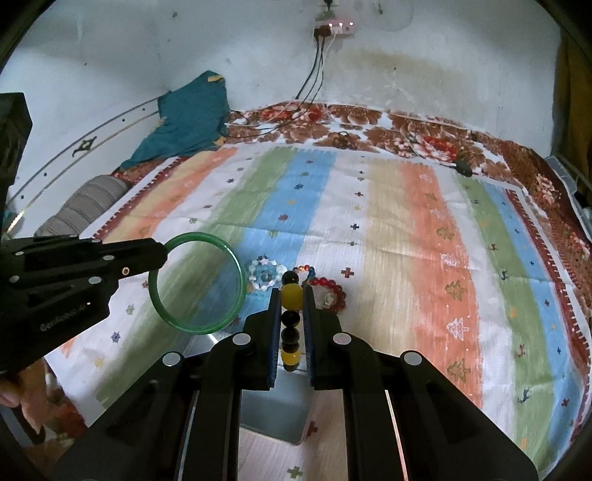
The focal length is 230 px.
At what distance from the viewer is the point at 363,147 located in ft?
2.25

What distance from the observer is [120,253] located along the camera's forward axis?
106 millimetres

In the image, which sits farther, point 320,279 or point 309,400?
point 320,279

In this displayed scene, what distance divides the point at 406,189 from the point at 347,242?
25.0 cm

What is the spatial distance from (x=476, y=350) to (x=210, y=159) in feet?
2.75

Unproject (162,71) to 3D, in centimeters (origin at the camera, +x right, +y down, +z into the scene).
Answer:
(-77.4, -98.9, 87.2)

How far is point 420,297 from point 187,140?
91.7 cm

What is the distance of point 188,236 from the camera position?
0.15 meters

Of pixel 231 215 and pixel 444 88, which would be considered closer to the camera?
pixel 231 215

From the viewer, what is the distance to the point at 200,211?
0.49 metres

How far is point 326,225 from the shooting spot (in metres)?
0.43

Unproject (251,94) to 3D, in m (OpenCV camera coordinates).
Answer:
(-0.212, -0.703, 0.914)

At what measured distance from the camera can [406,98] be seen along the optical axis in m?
0.73

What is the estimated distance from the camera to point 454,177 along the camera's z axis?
1.797 ft

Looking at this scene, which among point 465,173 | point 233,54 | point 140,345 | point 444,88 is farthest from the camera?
point 233,54

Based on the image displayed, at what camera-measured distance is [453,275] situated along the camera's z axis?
1.046 feet

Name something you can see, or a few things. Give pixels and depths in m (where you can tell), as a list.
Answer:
- shallow metal tray [273,418]: 0.198 m
- yellow-and-black bead bracelet [291,296]

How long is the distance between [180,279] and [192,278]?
2.4cm
